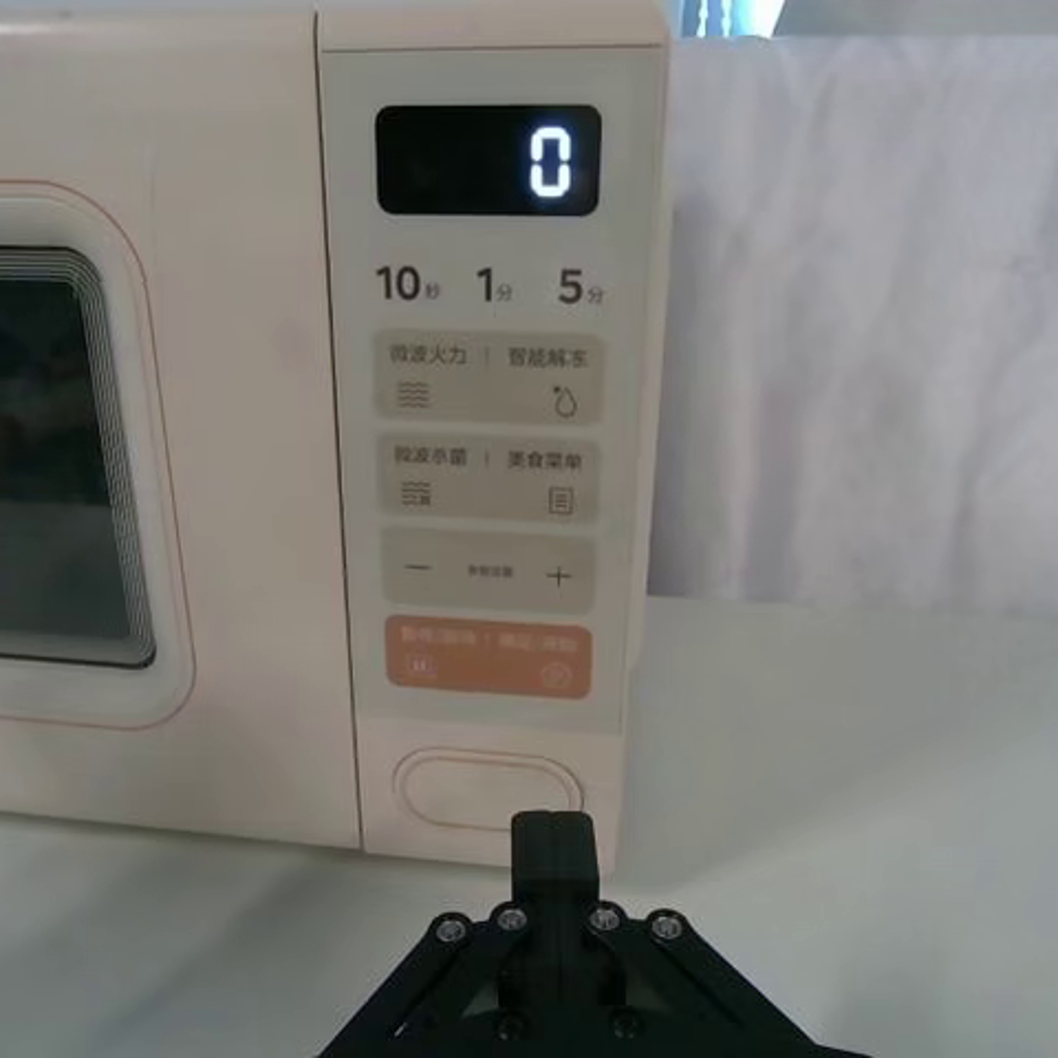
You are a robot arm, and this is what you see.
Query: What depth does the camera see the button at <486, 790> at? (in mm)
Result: Roughly 268 millimetres from the viewpoint.
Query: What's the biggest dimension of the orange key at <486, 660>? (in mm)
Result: It's 59 millimetres long.
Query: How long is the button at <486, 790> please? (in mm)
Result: That's around 58 millimetres.
